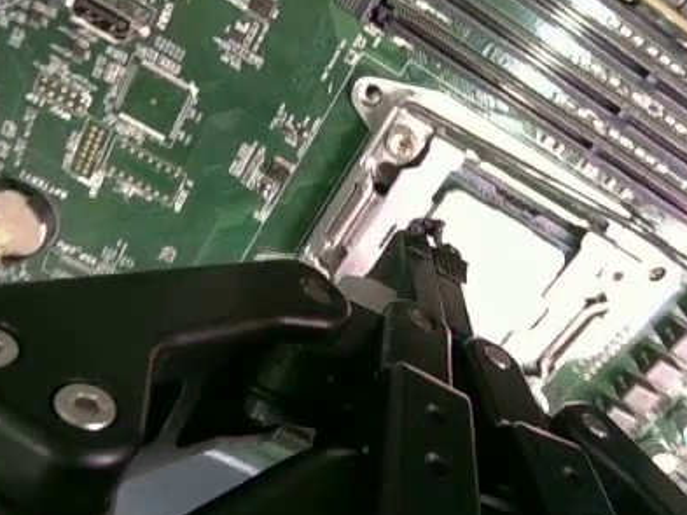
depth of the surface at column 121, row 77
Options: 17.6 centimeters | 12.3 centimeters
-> 17.6 centimeters
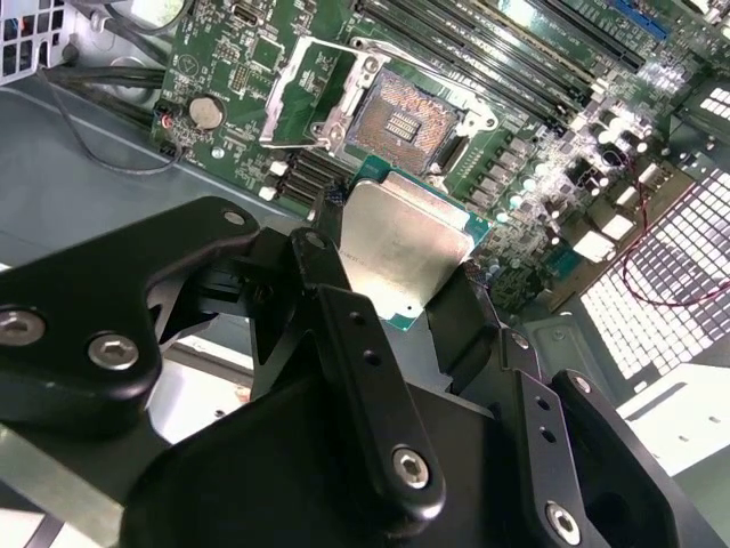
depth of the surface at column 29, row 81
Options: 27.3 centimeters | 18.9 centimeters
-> 27.3 centimeters
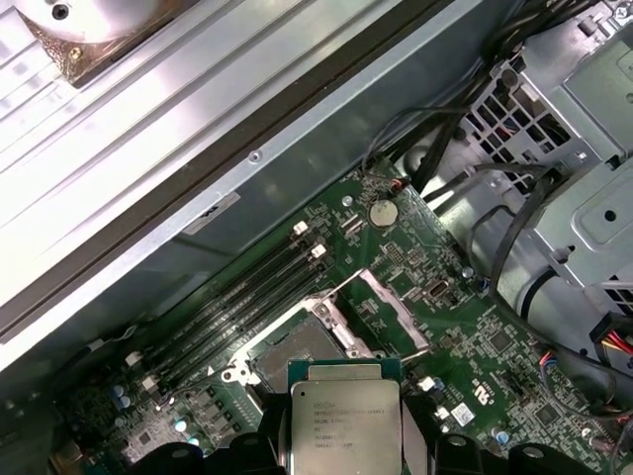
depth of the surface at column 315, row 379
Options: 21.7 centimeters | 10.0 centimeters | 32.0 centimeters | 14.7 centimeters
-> 14.7 centimeters
